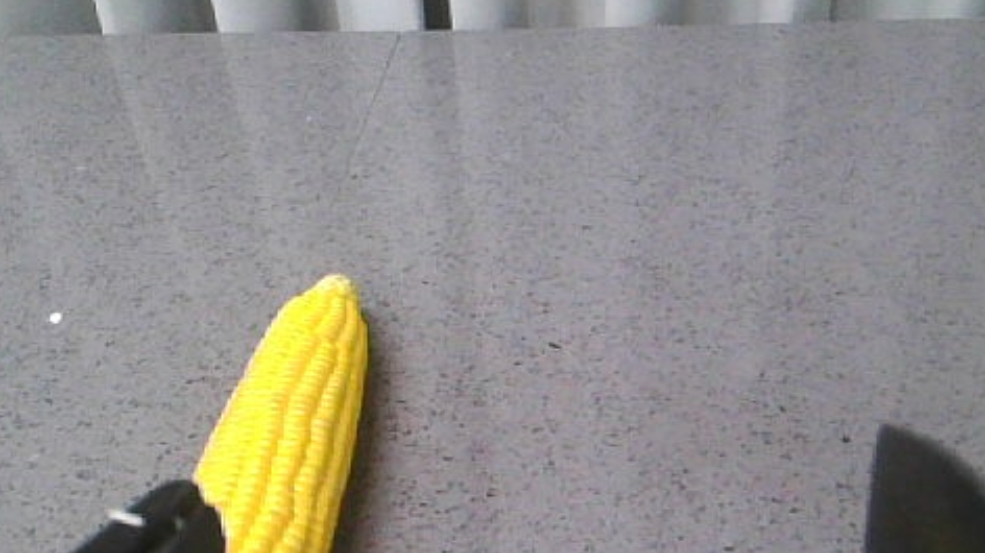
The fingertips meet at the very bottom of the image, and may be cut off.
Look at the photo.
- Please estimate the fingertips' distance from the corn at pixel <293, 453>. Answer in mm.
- 236 mm
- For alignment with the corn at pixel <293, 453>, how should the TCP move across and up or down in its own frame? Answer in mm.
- left by 83 mm and down by 105 mm
